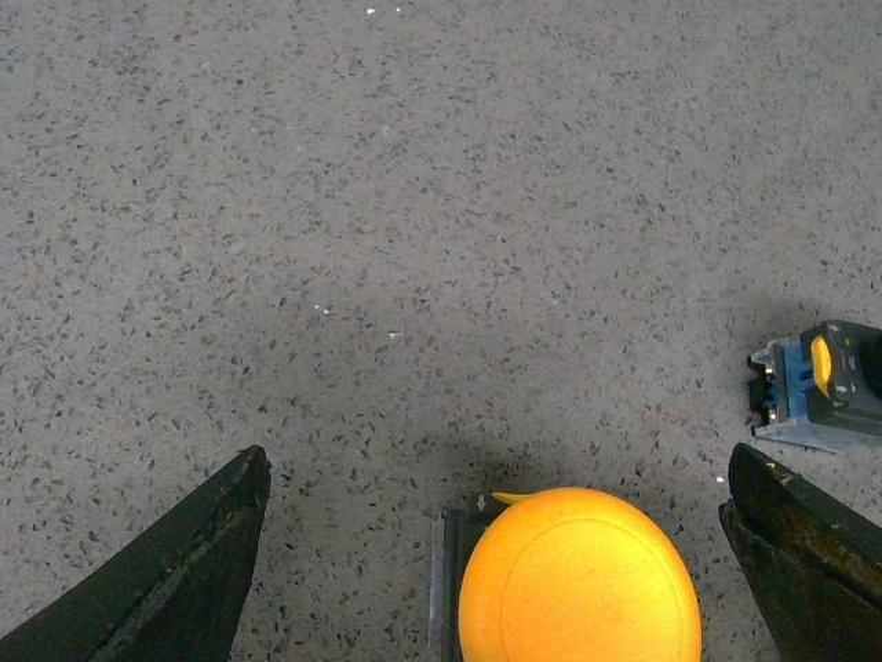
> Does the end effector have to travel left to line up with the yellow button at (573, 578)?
No
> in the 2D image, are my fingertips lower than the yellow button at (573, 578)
No
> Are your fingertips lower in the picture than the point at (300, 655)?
No
